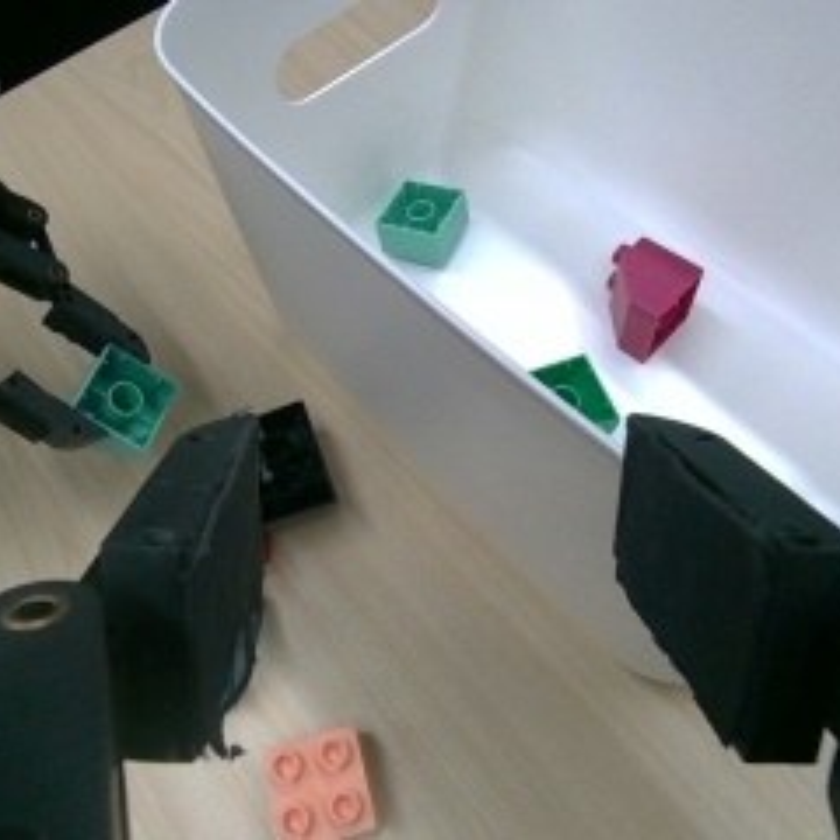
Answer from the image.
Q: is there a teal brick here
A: yes
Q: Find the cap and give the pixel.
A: No cap in view, so I can't say.
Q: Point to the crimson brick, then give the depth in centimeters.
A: x=656, y=299, 29.7 cm
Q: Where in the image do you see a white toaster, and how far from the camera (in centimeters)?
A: This image doesn't seem to have a white toaster in it.
